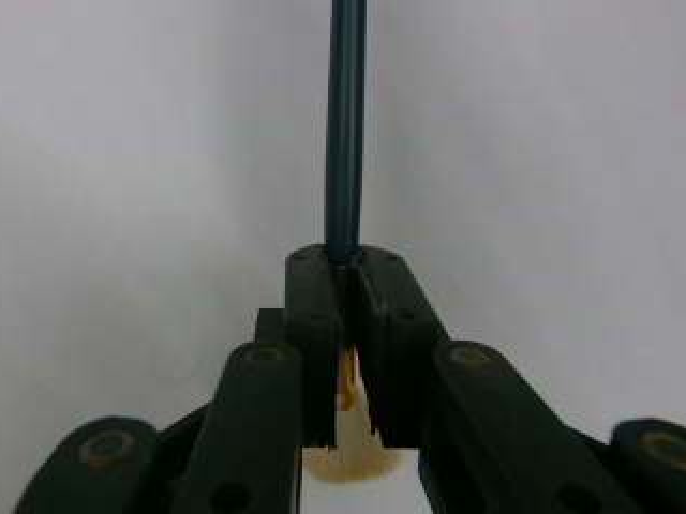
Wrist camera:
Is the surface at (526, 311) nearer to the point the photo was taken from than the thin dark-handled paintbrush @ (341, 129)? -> No.
